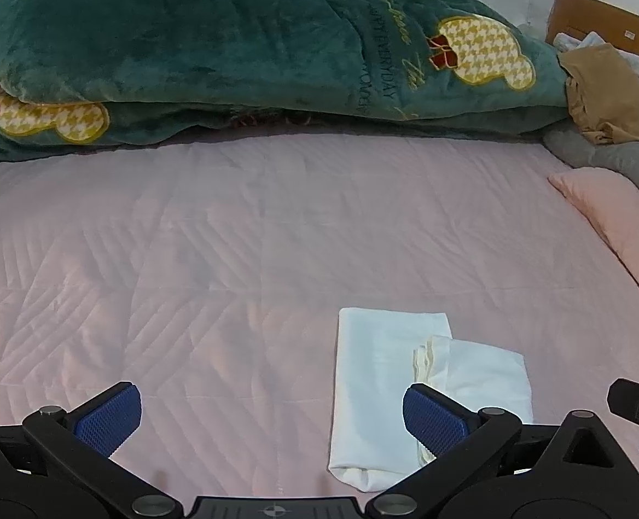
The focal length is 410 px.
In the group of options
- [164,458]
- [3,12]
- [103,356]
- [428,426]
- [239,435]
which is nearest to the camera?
[428,426]

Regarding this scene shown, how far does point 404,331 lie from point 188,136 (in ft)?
1.72

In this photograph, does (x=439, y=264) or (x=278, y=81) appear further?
(x=278, y=81)

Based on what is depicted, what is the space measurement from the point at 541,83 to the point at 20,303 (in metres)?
1.01

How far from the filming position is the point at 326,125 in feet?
2.59

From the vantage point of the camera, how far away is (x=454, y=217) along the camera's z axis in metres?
0.59

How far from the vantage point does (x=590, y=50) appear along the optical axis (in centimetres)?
75.1

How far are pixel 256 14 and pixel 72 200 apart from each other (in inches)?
16.61

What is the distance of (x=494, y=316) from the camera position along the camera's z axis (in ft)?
1.45

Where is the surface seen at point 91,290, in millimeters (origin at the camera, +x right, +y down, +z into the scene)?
(-243, 30, 390)

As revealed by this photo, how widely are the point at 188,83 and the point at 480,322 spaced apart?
0.52 meters

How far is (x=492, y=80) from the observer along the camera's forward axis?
2.406ft

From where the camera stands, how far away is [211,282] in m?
0.42

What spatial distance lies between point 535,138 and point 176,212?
90.5cm

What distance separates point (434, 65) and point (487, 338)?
542 mm

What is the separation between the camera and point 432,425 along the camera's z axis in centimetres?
11.9

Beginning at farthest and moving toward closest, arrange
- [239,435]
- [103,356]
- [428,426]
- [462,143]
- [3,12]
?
1. [462,143]
2. [3,12]
3. [103,356]
4. [239,435]
5. [428,426]

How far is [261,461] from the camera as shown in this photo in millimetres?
279

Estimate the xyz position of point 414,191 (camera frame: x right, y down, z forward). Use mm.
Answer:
(152, -109, 637)

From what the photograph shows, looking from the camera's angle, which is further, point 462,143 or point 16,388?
point 462,143

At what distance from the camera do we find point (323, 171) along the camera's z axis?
0.64 meters

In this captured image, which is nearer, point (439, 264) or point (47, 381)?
point (47, 381)

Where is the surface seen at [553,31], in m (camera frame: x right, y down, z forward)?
(0.902, -0.865, 1.187)
